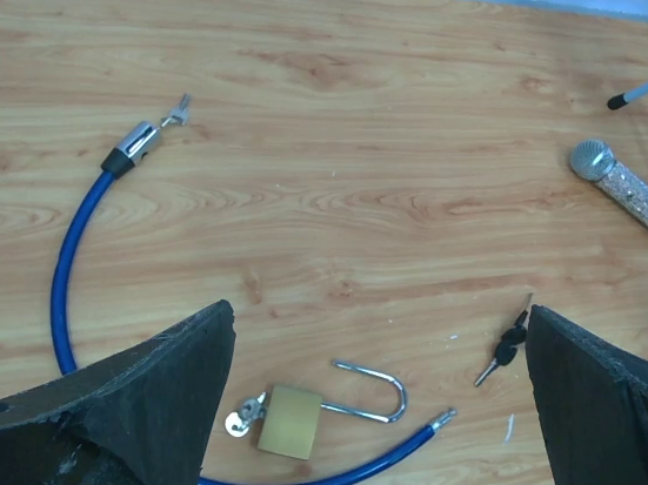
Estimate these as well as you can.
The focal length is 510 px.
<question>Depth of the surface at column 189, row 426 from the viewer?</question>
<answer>11.9cm</answer>
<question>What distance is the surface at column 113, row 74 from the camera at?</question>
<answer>56.0cm</answer>
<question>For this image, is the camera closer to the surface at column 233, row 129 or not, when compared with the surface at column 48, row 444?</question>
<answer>no</answer>
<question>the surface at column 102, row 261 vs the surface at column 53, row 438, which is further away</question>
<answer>the surface at column 102, row 261</answer>
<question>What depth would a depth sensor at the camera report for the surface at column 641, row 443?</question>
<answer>7.7cm</answer>
